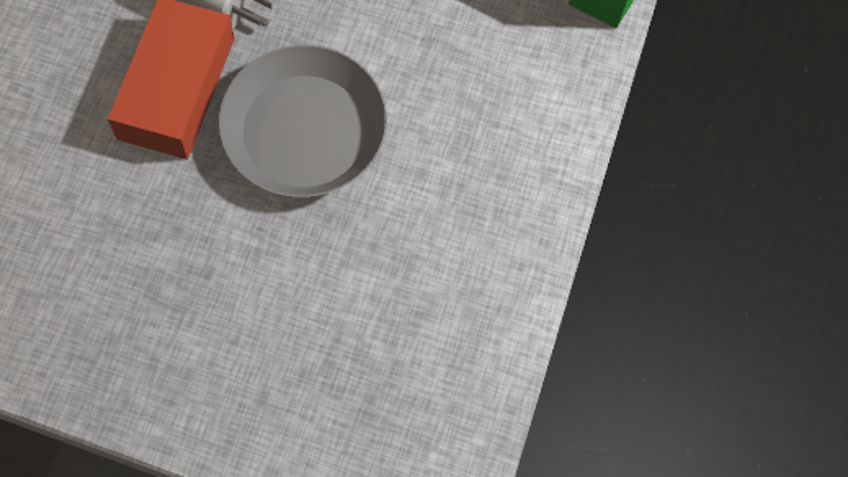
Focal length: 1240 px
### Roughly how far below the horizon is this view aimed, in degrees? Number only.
70

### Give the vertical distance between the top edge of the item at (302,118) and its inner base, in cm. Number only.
1.6

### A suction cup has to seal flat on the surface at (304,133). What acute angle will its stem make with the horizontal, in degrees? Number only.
90

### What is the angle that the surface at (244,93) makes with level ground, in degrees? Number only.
54

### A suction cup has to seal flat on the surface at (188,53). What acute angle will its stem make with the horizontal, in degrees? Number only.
90

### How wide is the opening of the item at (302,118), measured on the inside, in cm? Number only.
9.1

